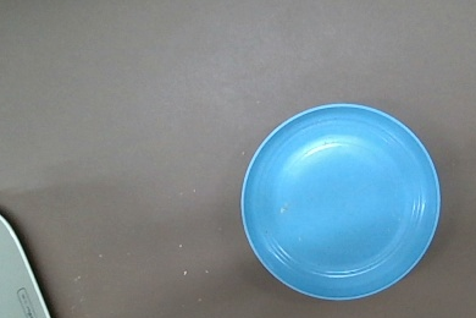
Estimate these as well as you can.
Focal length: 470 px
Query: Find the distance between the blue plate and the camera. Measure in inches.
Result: 19.1
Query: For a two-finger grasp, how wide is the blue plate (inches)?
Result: 7.8
